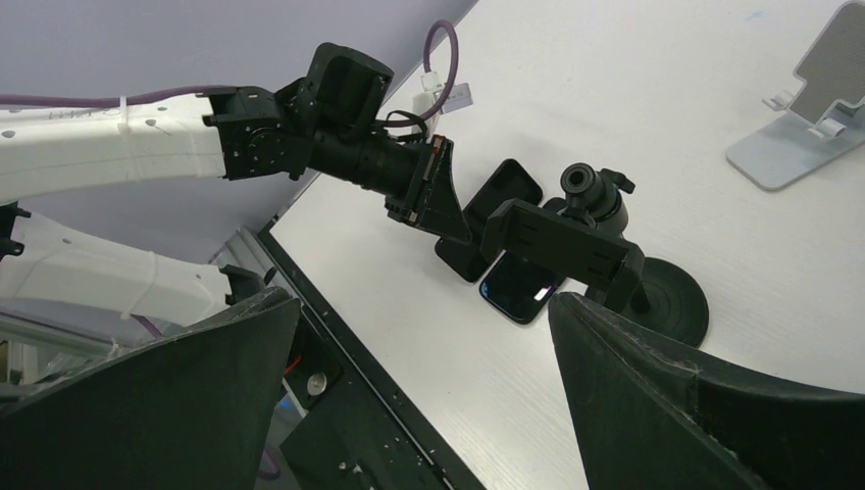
Were the small silver folding stand at [818, 132] exchanged with an item placed at the very middle of the picture, in which direction, right or left, would the item be carried?
=> right
If only the right half of the picture were blacked out, would the small silver folding stand at [818, 132] be mostly blacked out too?
=> yes
